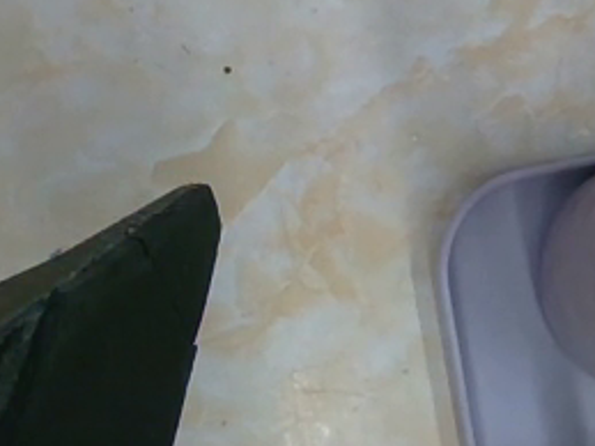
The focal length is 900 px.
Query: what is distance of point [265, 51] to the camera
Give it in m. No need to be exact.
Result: 0.31
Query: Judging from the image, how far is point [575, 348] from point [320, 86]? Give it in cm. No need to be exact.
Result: 12
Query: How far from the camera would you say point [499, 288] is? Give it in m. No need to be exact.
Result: 0.32
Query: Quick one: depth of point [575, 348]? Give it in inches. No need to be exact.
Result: 12
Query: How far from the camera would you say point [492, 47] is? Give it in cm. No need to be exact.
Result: 32
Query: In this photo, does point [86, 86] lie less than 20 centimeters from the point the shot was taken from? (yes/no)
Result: no
